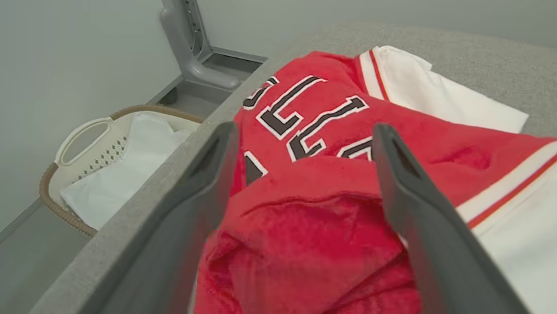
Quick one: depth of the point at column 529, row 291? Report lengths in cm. 15.1 centimetres.
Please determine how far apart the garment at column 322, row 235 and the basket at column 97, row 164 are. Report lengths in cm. 59.9 centimetres.
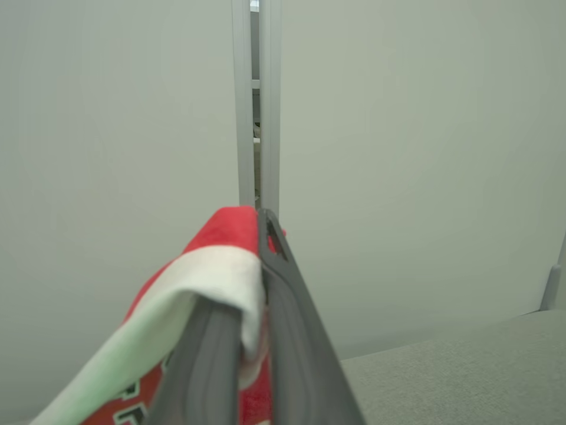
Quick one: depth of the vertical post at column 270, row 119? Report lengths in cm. 53.9 centimetres.
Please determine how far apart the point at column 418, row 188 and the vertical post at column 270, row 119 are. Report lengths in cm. 38.1 centimetres.
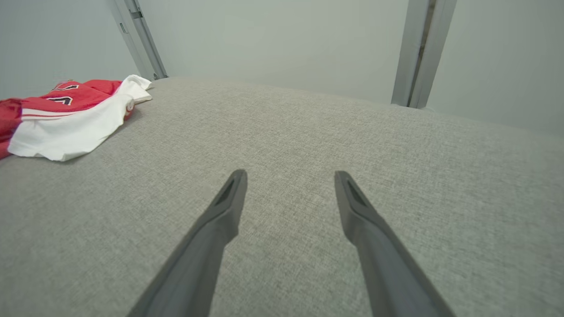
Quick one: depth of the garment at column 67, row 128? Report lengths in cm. 26.7 centimetres.
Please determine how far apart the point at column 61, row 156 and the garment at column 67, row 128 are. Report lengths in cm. 6.7 centimetres.
